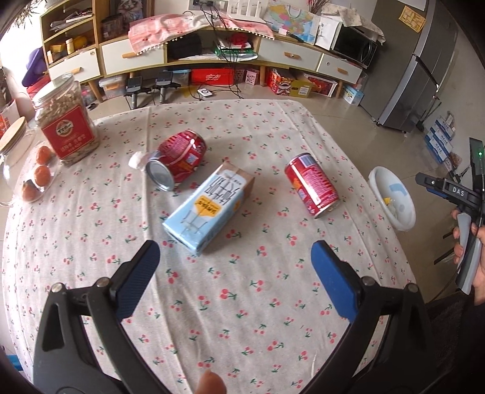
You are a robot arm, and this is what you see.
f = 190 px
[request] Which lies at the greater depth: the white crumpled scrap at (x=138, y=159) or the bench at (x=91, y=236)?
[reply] white crumpled scrap
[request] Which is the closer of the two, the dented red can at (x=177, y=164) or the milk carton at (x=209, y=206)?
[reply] milk carton
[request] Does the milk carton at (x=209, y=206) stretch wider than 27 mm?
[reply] Yes
